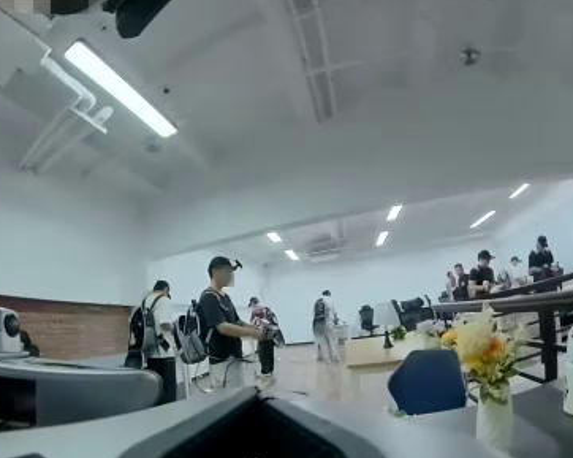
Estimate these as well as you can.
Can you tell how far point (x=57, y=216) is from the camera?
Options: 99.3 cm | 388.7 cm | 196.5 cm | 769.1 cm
196.5 cm
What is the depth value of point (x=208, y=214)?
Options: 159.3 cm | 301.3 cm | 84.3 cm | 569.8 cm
301.3 cm
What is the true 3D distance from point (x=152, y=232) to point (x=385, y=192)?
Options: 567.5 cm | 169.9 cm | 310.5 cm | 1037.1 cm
310.5 cm
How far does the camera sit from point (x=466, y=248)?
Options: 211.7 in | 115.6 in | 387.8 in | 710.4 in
211.7 in
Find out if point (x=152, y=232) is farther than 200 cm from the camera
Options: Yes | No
Yes
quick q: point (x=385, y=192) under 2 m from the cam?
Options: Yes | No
No
